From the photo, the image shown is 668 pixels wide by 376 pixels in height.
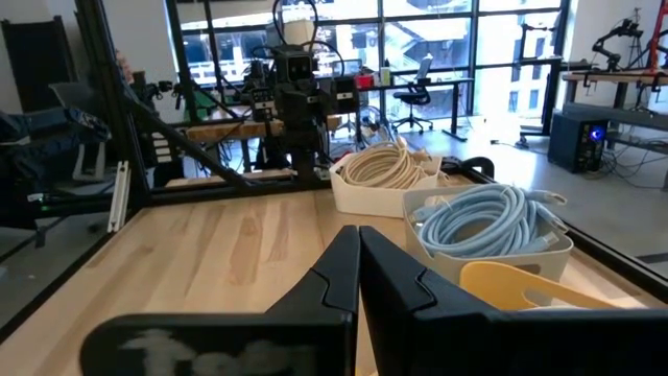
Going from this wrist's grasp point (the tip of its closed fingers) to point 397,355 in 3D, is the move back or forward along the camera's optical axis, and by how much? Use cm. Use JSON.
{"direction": "back", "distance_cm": 3.7}

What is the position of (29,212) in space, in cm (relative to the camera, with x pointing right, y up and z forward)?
(-65.2, -5.6, 72.8)

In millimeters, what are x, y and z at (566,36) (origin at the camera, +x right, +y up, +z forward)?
(2736, 1755, 3934)

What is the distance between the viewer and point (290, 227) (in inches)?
23.68

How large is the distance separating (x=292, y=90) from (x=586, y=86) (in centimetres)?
359.3

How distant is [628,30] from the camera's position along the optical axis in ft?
10.91

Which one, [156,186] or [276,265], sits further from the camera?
[156,186]

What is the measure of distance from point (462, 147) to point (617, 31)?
181.2 centimetres

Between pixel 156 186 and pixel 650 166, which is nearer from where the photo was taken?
pixel 156 186

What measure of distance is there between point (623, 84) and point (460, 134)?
1.64 metres

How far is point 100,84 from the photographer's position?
2.131 feet

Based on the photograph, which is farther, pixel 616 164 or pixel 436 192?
pixel 616 164

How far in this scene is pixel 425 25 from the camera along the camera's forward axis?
13.286 ft

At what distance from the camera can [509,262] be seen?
0.32 m

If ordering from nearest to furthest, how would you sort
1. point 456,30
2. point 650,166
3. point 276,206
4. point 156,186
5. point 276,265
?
1. point 276,265
2. point 276,206
3. point 156,186
4. point 650,166
5. point 456,30

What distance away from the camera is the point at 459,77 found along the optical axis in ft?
13.89

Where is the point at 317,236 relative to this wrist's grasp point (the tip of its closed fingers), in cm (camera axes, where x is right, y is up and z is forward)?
(-3.4, -6.4, 45.4)

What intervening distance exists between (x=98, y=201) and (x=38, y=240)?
7.571ft

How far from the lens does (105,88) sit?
2.145 feet

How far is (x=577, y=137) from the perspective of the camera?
3062 millimetres

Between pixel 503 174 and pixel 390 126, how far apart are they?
5.180 feet

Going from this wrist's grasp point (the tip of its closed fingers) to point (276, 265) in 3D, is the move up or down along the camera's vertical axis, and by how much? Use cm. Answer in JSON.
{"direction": "down", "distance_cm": 9.5}

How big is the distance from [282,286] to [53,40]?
382.6 centimetres

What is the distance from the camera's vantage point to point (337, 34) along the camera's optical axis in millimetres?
4031

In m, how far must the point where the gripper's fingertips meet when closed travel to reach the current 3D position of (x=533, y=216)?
0.34

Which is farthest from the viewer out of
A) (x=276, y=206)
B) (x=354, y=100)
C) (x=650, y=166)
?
(x=650, y=166)

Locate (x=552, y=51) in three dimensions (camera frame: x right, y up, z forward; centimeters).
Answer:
(267.0, 162.9, 407.8)
